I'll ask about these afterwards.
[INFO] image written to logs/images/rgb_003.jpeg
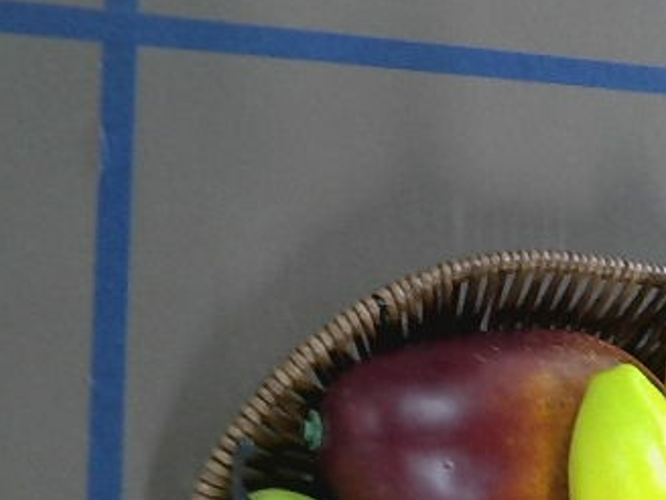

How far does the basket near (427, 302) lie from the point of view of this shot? About 274 millimetres.
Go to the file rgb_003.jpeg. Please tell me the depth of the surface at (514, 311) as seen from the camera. About 284 millimetres.
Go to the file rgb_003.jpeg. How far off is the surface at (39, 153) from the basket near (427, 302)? About 130 millimetres.
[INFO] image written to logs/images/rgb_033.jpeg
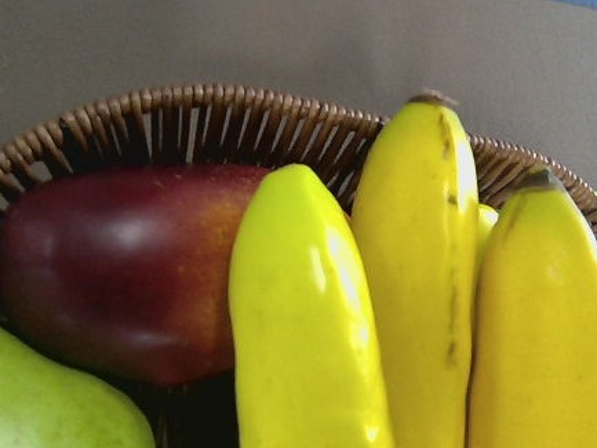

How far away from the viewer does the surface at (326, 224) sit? About 147 millimetres.
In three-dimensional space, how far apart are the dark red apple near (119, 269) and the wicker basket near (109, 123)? About 49 millimetres.
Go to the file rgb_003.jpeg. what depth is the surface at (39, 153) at About 302 millimetres.
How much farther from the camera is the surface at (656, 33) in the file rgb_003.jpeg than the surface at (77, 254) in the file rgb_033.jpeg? 196 millimetres.
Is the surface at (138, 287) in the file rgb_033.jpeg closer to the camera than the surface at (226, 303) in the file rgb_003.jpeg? Yes.
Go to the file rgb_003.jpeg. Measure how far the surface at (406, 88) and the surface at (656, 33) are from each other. About 105 millimetres.
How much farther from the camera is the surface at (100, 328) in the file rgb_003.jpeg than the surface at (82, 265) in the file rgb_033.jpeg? 140 millimetres.
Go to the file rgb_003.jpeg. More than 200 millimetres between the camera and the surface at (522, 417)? Yes.
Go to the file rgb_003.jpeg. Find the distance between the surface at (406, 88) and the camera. About 332 millimetres.
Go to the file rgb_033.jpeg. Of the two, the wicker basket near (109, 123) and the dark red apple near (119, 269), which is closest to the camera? The dark red apple.
